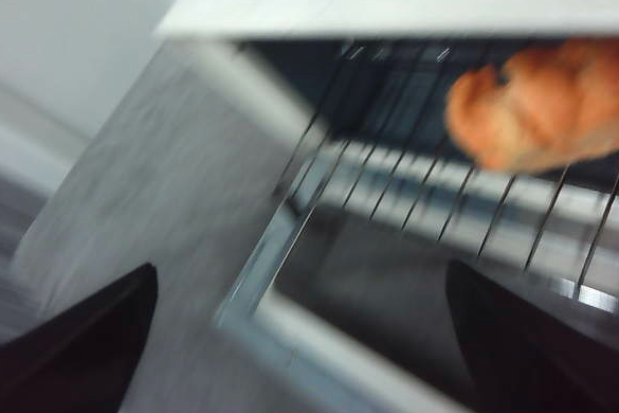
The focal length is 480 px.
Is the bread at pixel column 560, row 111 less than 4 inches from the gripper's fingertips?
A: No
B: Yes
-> A: No
